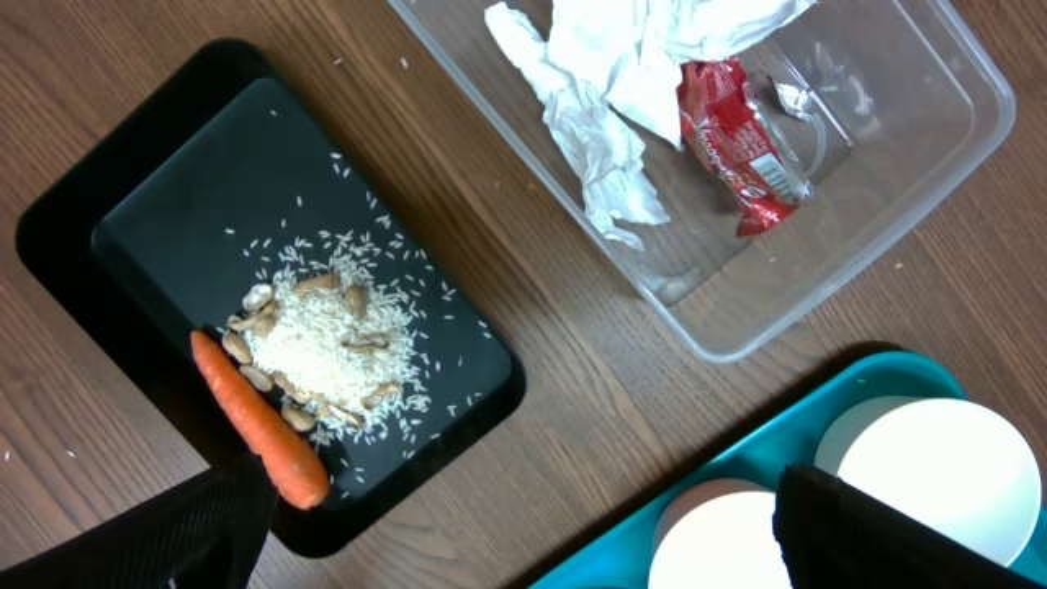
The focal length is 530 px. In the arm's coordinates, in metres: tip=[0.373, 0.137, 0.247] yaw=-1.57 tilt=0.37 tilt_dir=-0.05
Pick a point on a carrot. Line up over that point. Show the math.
Carrot: pixel (296, 472)
Going straight down, the gripper lands at: (516, 313)
Error right in the picture ≈ -0.134 m
Error up in the picture ≈ -0.098 m
Picture right, in the arm's axes = (cos(yaw), sin(yaw)) = (cos(-1.57), sin(-1.57)) = (0.001, -1.000)
Picture up, in the arm's axes = (-sin(yaw), cos(yaw)) = (1.000, 0.001)
Move = error right · picture right + error up · picture up = -0.134 · (0.001, -1.000) + (-0.098) · (1.000, 0.001) = (-0.098, 0.134) m
Target = tip + move = (0.373, 0.137) + (-0.098, 0.134) = (0.275, 0.271) m
Distance to move = √((-0.098)² + 0.134²) = 0.166 m
Lined up to begin with (within 0.02 m)? 0.166 ≥ 0.02, so no
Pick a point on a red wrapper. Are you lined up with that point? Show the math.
Red wrapper: pixel (725, 133)
Going straight down, the gripper lands at: (516, 313)
Error right in the picture ≈ 0.120 m
Error up in the picture ≈ 0.110 m
Picture right, in the arm's axes = (cos(yaw), sin(yaw)) = (cos(-1.57), sin(-1.57)) = (0.001, -1.000)
Picture up, in the arm's axes = (-sin(yaw), cos(yaw)) = (1.000, 0.001)
Move = error right · picture right + error up · picture up = 0.120 · (0.001, -1.000) + 0.110 · (1.000, 0.001) = (0.110, -0.120) m
Target = tip + move = (0.373, 0.137) + (0.110, -0.120) = (0.483, 0.017) m
Distance to move = √(0.110² + (-0.120)²) = 0.163 m
Lined up (within 0.02 m)? 0.163 ≥ 0.02, so no
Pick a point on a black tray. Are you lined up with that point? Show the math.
Black tray: pixel (202, 169)
Going straight down, the gripper lands at: (516, 313)
Error right in the picture ≈ -0.199 m
Error up in the picture ≈ 0.088 m
Picture right, in the arm's axes = (cos(yaw), sin(yaw)) = (cos(-1.57), sin(-1.57)) = (0.001, -1.000)
Picture up, in the arm's axes = (-sin(yaw), cos(yaw)) = (1.000, 0.001)
Move = error right · picture right + error up · picture up = -0.199 · (0.001, -1.000) + 0.088 · (1.000, 0.001) = (0.088, 0.199) m
Target = tip + move = (0.373, 0.137) + (0.088, 0.199) = (0.461, 0.336) m
Distance to move = √(0.088² + 0.199²) = 0.218 m
Lined up (within 0.02 m)? 0.218 ≥ 0.02, so no
